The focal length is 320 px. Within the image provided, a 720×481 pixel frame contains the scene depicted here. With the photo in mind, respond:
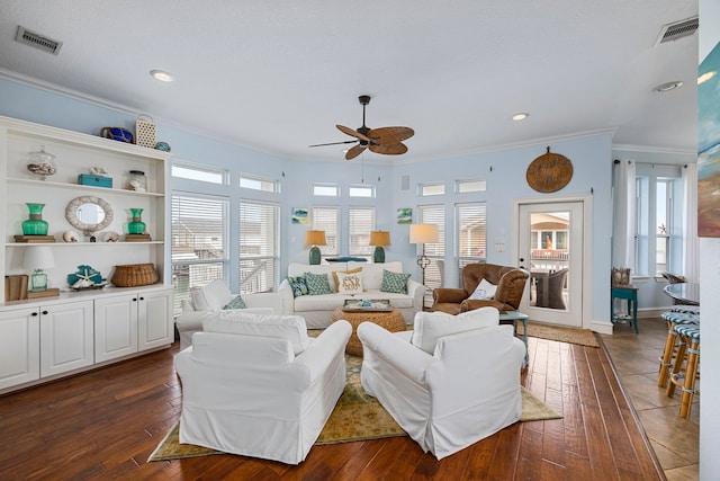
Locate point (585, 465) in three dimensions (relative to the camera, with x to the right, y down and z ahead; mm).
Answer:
(1354, 1350, 1947)

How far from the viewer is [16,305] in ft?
9.27

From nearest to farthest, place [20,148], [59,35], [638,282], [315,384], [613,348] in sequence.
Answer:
[315,384]
[59,35]
[20,148]
[613,348]
[638,282]

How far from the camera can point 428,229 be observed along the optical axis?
535 cm

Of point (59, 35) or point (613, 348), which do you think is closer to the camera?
point (59, 35)

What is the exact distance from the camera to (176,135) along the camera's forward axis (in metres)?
4.45

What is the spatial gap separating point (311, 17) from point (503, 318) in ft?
10.4

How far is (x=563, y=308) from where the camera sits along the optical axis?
4973mm

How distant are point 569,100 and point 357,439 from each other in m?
4.01

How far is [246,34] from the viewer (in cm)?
247

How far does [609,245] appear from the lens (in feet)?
15.0

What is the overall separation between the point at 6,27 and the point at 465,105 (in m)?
4.12

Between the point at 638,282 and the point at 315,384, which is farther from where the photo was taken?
the point at 638,282

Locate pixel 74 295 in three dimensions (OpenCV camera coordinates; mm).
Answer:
(-2860, 553, 3254)

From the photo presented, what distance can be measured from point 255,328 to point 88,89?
338 centimetres

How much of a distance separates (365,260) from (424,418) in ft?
13.0

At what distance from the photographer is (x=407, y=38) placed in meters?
2.50

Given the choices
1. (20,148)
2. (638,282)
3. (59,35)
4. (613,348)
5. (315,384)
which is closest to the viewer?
(315,384)

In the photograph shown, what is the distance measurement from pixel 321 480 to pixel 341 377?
93 centimetres

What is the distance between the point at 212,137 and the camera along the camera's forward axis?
192 inches

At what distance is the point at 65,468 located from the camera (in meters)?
1.95

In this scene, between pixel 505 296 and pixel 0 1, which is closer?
pixel 0 1

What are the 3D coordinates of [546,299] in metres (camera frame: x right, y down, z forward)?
(2.94, 0.92, 5.12)
